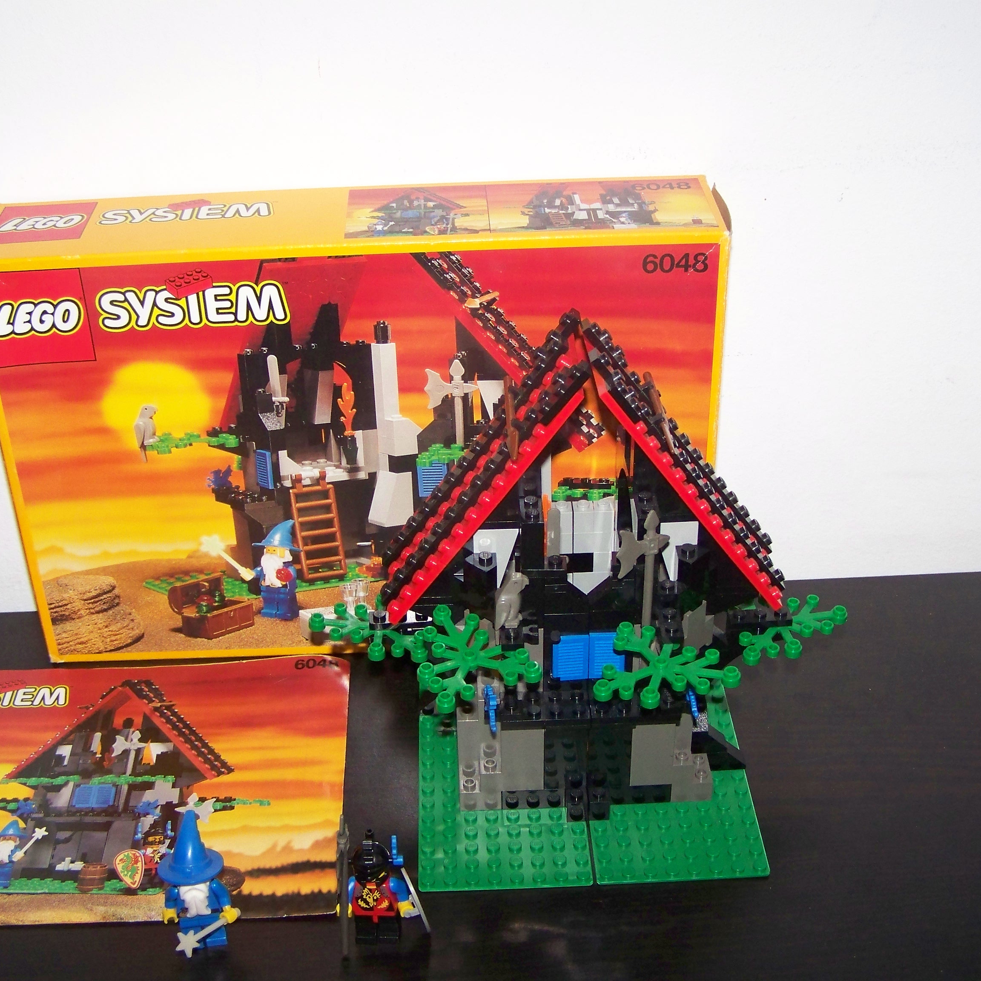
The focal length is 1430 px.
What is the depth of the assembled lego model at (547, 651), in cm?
52.2
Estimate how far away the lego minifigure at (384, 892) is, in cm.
48.1
